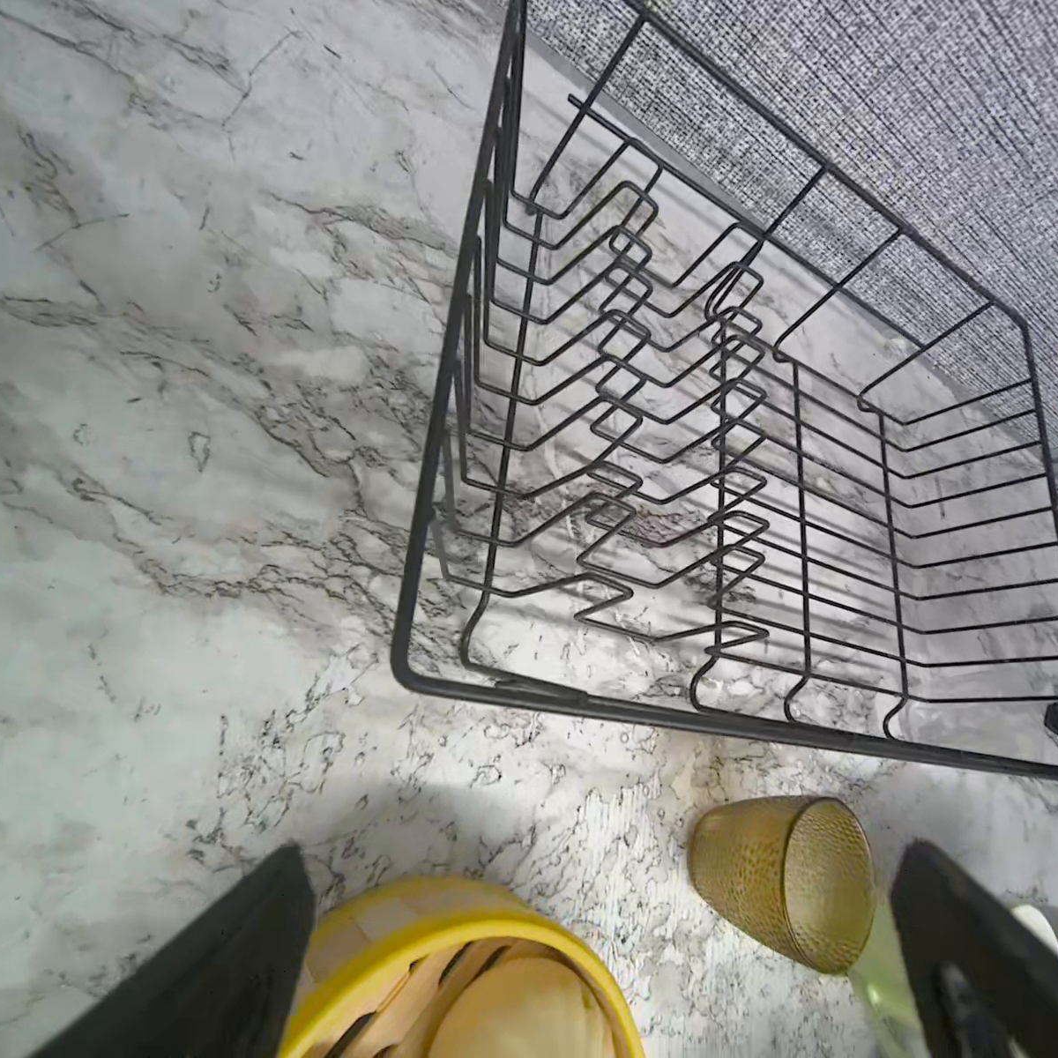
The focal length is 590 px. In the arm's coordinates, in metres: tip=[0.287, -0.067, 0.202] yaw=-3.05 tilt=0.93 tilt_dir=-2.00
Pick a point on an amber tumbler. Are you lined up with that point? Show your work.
Amber tumbler: pixel (781, 865)
Going straight down, the gripper lands at: (331, 797)
Gap right in the image ≈ 0.187 m
Gap up in the image ≈ -0.032 m
Image right, in the arm's axes = (cos(yaw), sin(yaw)) = (cos(-3.05), sin(-3.05)) = (-0.996, -0.091)
Image up, in the arm's axes = (-sin(yaw), cos(yaw)) = (0.091, -0.996)
Move = gap right * image right + gap up * image up = 0.187 * (-0.996, -0.091) + (-0.032) * (0.091, -0.996) = (-0.189, 0.015) m
New position = tip + move = (0.287, -0.067) + (-0.189, 0.015) = (0.098, -0.052) m
Distance to move = sqrt((-0.189)^2 + 0.015^2) = 0.190 m
Lined up (within 0.02 m)? 0.190 >= 0.02, so no
